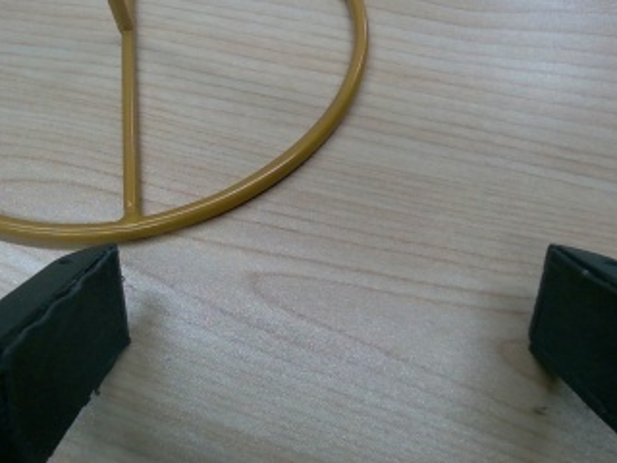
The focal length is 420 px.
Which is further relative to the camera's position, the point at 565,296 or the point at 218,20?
the point at 218,20

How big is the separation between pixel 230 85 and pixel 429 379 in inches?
4.25

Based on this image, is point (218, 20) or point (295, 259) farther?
point (218, 20)

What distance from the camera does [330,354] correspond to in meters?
0.103

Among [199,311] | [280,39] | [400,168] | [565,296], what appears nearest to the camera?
[565,296]

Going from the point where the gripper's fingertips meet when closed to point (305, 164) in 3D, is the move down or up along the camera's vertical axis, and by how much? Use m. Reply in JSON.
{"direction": "up", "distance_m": 0.026}

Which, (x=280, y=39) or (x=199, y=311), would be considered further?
(x=280, y=39)

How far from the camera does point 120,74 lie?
14.4 centimetres

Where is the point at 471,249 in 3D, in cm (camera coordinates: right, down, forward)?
(4.5, 0.5, 11.7)

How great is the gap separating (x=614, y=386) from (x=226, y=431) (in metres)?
0.075

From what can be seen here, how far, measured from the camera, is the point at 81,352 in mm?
67

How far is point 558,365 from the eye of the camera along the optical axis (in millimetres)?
82

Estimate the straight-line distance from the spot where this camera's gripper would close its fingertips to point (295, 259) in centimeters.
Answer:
0.7

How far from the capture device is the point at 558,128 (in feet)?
0.450

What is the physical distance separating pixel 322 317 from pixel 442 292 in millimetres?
32

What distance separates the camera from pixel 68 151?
0.124 meters

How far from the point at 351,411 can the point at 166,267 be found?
0.060 m

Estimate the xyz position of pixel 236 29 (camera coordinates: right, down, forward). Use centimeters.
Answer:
(-2.7, -7.5, 15.4)

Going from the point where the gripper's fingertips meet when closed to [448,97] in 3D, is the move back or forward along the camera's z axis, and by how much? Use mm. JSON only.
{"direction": "forward", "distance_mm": 29}

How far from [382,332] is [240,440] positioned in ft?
0.137

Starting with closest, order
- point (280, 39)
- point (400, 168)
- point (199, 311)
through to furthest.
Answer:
point (199, 311) < point (400, 168) < point (280, 39)

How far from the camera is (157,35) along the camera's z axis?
0.151m

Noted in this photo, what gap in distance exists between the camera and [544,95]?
0.470ft

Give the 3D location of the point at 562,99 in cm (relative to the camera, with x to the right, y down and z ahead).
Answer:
(8.5, -4.4, 14.3)

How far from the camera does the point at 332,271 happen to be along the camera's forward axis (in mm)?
112

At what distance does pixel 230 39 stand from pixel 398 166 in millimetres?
79

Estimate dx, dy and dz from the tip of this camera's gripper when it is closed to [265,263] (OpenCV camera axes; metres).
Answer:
(-0.016, 0.002, 0.000)
